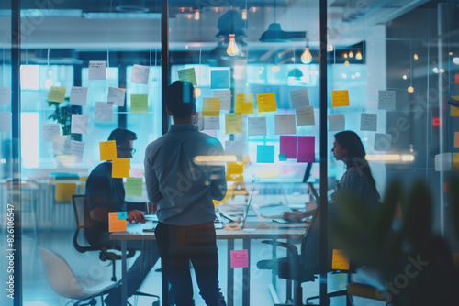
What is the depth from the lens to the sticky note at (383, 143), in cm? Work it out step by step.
Opposite edges: (382, 133), (382, 151)
Actual size across the line of sight: about 14.6 cm
Apparent size = 151 - 133 = 18 px
Focal length: about 450 px
Depth = focal length * actual size / apparent size = 450 * 14.6 / 18 = 365.0 cm
